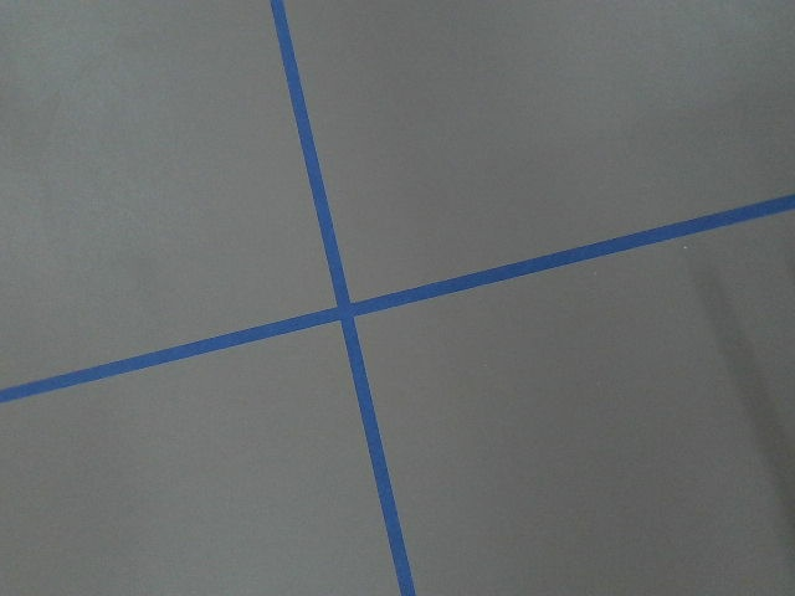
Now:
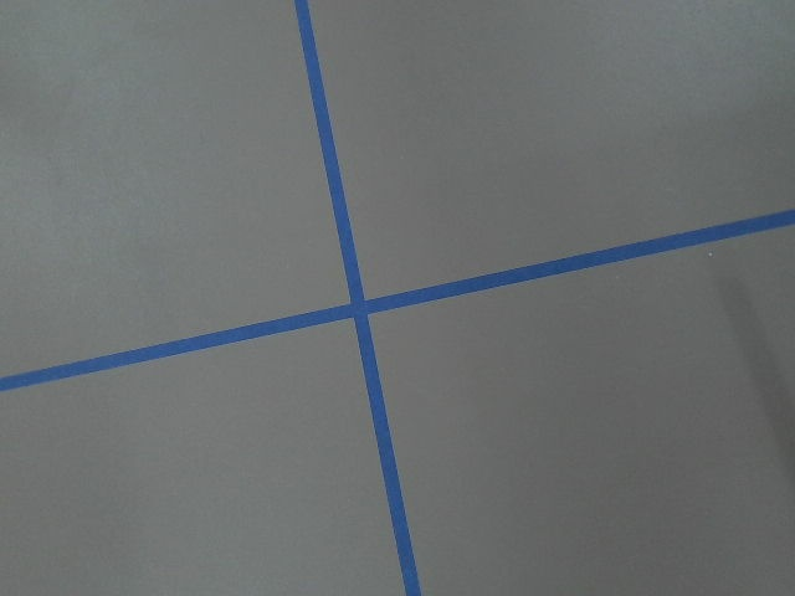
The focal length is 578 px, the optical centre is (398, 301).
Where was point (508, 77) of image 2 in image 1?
[484, 79]
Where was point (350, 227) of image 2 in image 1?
[334, 232]
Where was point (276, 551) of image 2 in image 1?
[273, 548]
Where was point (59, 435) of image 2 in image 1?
[60, 442]
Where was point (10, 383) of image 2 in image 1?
[11, 393]
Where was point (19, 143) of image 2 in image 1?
[8, 159]
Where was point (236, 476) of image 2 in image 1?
[232, 477]
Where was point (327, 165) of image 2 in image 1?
[309, 172]
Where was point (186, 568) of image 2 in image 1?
[188, 566]
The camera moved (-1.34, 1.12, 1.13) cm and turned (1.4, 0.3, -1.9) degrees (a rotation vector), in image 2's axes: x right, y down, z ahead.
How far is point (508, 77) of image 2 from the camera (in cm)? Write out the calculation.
In image 1: (484, 79)
Lens distortion: small
Without the rotation = (484, 79) rotated by (-1.4, -0.3, 1.9) degrees = (487, 98)
Disparity in x = 487 - 508 = -21 px
Pixels from centre = 487 - 398 = 89 px
Depth = (focal length * move right - pixels from centre * move ahead) / disparity = (578 * (-1.34) - 89 * 1.13) / (-21) = (-774.52 - 100.57) / (-21) = -875.09 / (-21) = 41.7 cm
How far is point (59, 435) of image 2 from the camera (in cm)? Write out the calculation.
In image 1: (60, 442)
Lens distortion: small
Without the rotation = (60, 442) rotated by (-1.4, -0.3, 1.9) degrees = (49, 446)
Disparity in y = 446 - 435 = 11 px
Pixels from centre = 446 - 301 = 145 px
Depth = (focal length * move down - pixels from centre * move ahead) / disparity = (578 * 1.12 - 145 * 1.13) / 11 = (647.36 - 163.85) / 11 = 483.51 / 11 = 44.0 cm
